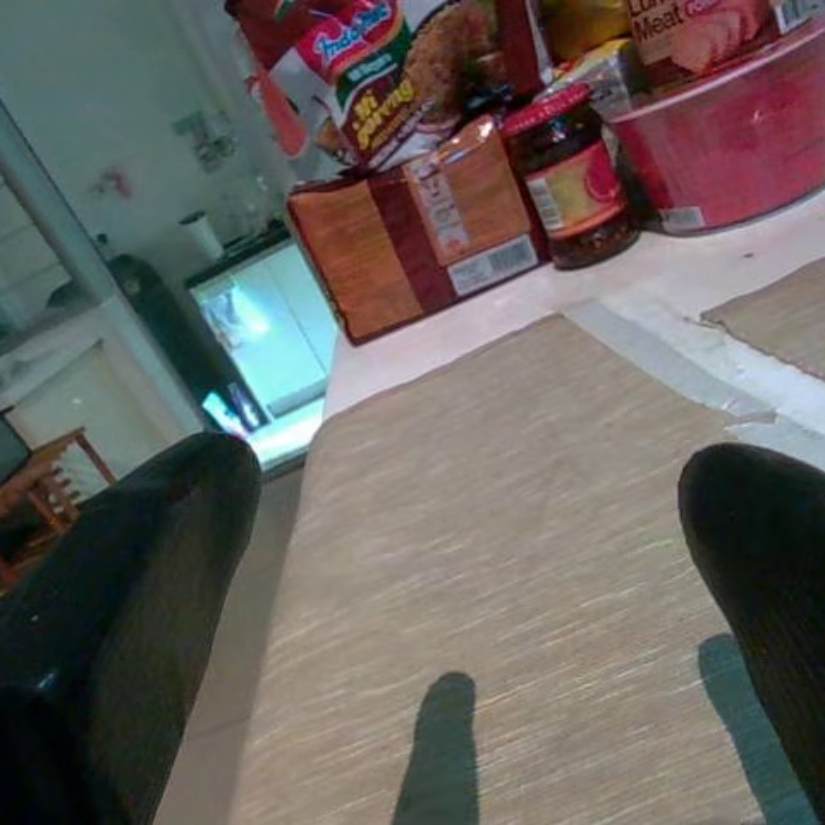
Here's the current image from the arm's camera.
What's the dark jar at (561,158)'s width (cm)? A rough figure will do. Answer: 5
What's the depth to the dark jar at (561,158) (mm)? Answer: 438
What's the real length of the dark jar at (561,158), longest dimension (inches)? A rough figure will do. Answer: 4
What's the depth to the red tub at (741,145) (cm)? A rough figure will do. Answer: 38
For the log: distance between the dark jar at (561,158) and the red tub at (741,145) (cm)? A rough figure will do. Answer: 11
